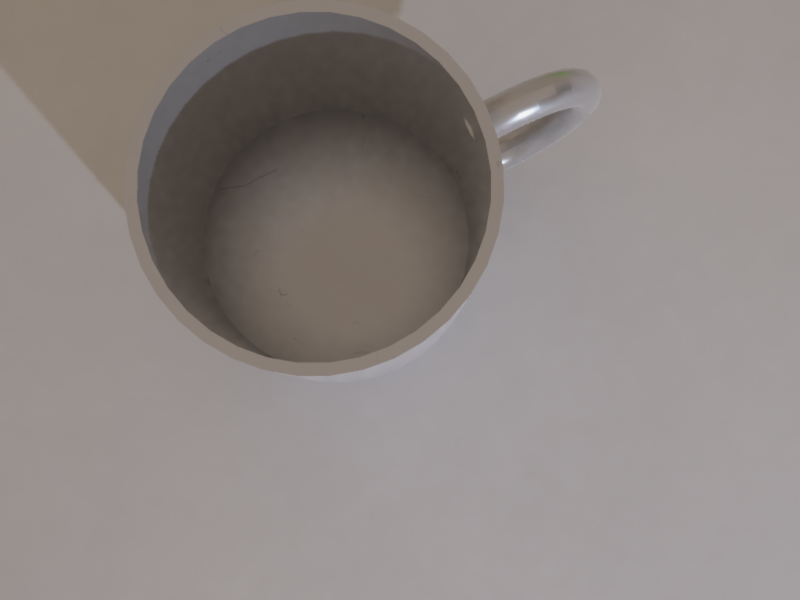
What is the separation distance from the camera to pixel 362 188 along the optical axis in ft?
1.44

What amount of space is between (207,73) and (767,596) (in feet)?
0.77

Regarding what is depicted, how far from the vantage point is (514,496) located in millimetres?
436

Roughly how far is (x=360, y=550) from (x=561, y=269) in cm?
10.7

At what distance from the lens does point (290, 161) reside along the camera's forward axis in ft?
1.44

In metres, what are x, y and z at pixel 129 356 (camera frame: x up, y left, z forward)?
(-0.018, 0.084, 0.439)

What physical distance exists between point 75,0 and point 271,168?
0.272ft

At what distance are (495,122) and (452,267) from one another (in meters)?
0.10

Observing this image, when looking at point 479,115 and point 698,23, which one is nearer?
point 479,115

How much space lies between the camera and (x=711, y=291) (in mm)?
441

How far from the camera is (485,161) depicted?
1.106ft

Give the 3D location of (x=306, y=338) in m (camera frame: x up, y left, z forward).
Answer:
(-0.012, 0.029, 0.436)

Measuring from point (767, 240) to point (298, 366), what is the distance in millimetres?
184

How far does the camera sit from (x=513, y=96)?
1.130 feet

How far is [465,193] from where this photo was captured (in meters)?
0.42

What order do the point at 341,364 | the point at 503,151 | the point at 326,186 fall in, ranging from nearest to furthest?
the point at 341,364 → the point at 503,151 → the point at 326,186

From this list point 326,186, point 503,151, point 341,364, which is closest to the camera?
point 341,364

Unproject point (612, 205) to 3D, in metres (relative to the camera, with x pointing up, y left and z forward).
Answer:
(0.030, -0.066, 0.443)

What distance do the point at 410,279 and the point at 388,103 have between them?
0.184 feet

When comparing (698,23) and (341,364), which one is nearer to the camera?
(341,364)

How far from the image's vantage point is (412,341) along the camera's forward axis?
32.5 centimetres

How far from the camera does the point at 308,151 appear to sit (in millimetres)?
440

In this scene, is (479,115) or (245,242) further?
(245,242)
